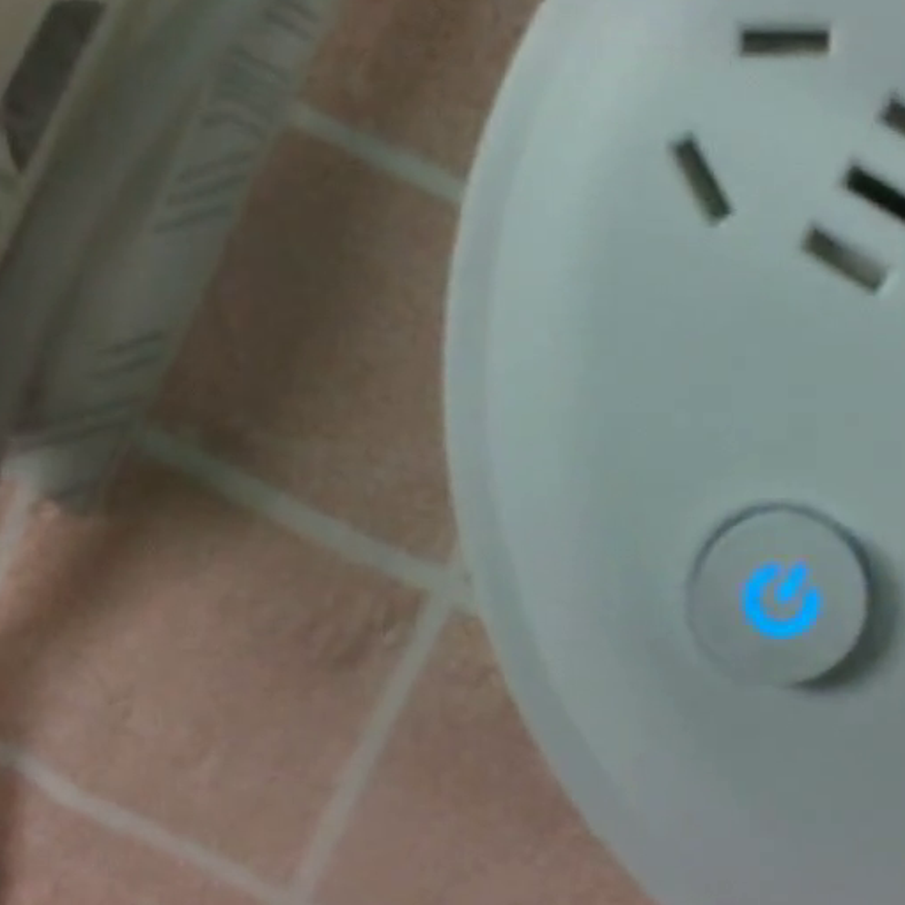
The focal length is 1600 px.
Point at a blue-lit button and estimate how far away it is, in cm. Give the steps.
Pixel: (776, 599)
Edge pixels: (689, 595), (868, 595)
Apparent size = 868 − 689 = 179 px
Physical size ≈ 1.5 cm
Distance = focal length × physical size / apparent size = 1600 × 1.5 / 179 = 13.4 cm
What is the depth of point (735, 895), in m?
0.14
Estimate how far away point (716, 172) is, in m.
0.14
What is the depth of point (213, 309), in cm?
17.7
